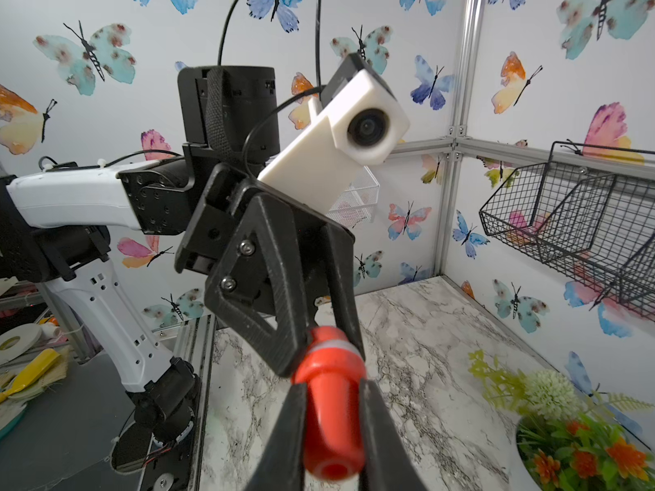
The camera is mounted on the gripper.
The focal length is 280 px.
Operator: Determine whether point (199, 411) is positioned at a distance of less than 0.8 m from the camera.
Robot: Yes
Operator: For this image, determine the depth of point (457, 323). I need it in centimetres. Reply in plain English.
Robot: The camera sees point (457, 323) at a depth of 71.5 cm.
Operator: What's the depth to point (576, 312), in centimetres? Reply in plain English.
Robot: In camera coordinates, point (576, 312) has a depth of 54.9 cm.
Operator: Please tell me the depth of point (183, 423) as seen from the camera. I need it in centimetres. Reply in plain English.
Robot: The range from the camera to point (183, 423) is 49.5 cm.
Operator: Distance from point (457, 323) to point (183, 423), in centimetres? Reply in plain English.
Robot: Going straight from point (183, 423) to point (457, 323) covers 64.5 cm.
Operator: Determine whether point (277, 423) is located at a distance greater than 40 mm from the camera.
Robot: Yes
